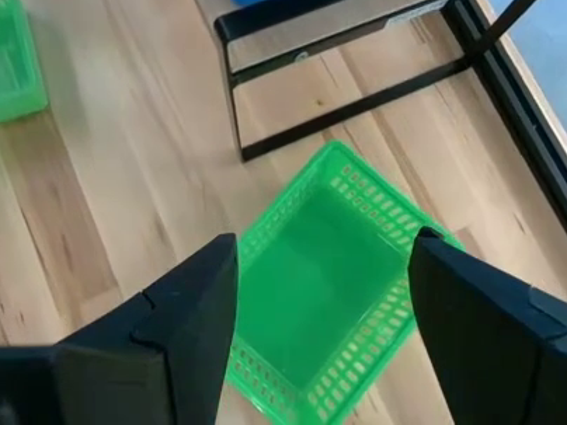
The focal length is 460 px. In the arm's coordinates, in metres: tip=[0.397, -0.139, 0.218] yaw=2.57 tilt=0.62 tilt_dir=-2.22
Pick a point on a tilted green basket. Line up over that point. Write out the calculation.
Tilted green basket: at (316, 277)
Spot straight below the gripper: (282, 280)
Error right in the picture ≈ 0.024 m
Error up in the picture ≈ 0.003 m
Picture right, in the arm's axes = (cos(yaw), sin(yaw)) = (cos(2.57), sin(2.57)) = (-0.841, 0.541)
Picture up, in the arm's axes = (-sin(yaw), cos(yaw)) = (-0.541, -0.841)
Move = error right × picture right + error up × picture up = 0.024 × (-0.841, 0.541) + 0.003 × (-0.541, -0.841) = (-0.022, 0.010) m
Target = tip + move = (0.397, -0.139) + (-0.022, 0.010) = (0.375, -0.129) m
Distance to move = √((-0.022)² + 0.010²) = 0.024 m
Lined up before the move (within 0.02 m)? 0.024 ≥ 0.02, so no
